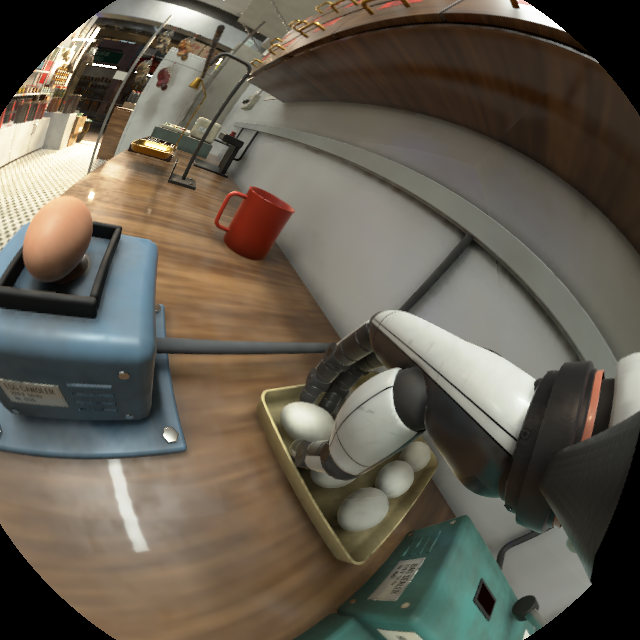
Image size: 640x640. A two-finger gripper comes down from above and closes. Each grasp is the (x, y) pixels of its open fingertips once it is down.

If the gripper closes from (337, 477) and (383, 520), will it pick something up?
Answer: Yes

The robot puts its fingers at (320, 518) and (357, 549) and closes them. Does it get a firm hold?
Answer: No

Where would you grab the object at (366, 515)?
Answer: [[333, 490], [375, 527]]

